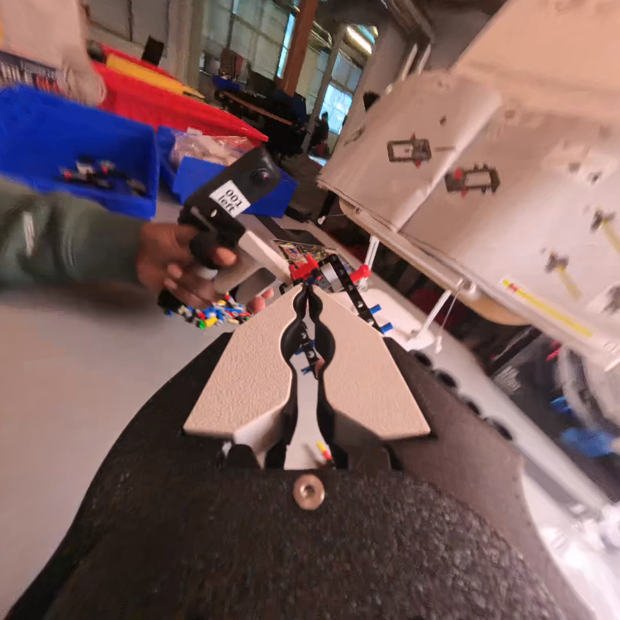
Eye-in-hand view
Prompt: Is the spot at pixel <351, 146> nearer the camera than the spot at pixel <490, 144> is?
Response: no

Prompt: i need the depth for the spot at pixel <66, 505>
Answer in cm. No need to be exact.
Response: 17cm

Prompt: If you stretched a string from the spot at pixel <37, 446> straight to the spot at pixel <351, 146>, how long would it be, in cm? No need to be exact.
Response: 51cm

Prompt: Pick the nearer of the spot at pixel <619, 437> and the spot at pixel <37, 446>.
Response: the spot at pixel <37, 446>

